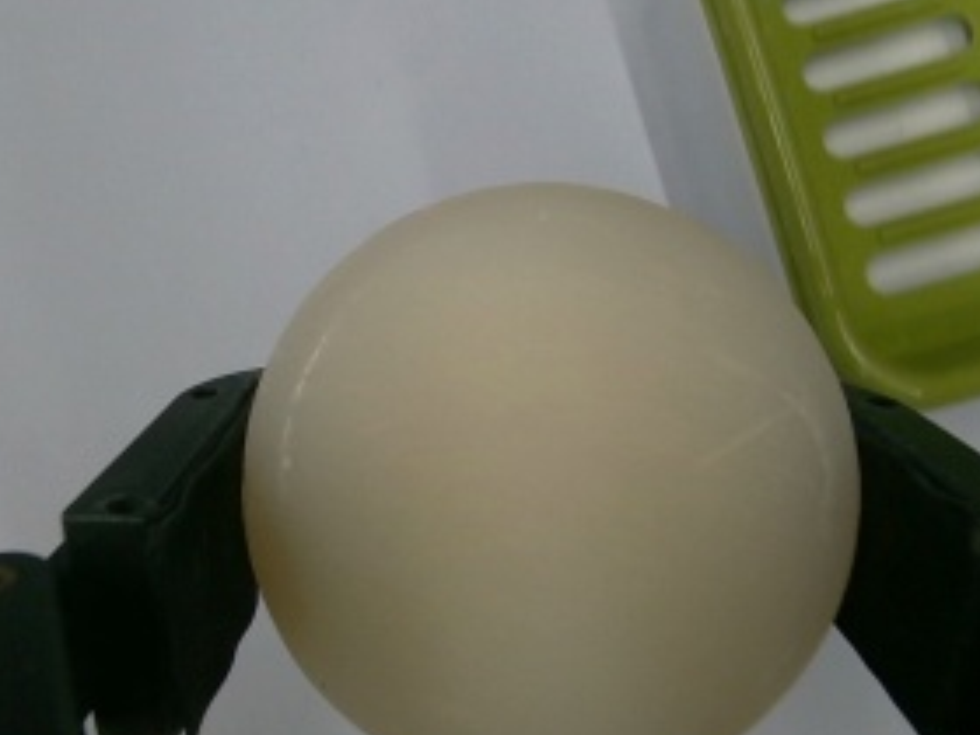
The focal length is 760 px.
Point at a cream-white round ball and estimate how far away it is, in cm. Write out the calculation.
Location: (551, 463)
Edges: (246, 483), (855, 483)
Apparent size = 855 - 246 = 609 px
Physical size ≈ 6.3 cm
Distance = focal length * physical size / apparent size = 760 * 6.3 / 609 = 7.9 cm
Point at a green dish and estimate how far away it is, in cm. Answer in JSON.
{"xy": [964, 71], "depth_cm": 18.3}
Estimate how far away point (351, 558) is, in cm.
7.5
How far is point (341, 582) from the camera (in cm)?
7.6
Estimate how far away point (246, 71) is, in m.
0.200
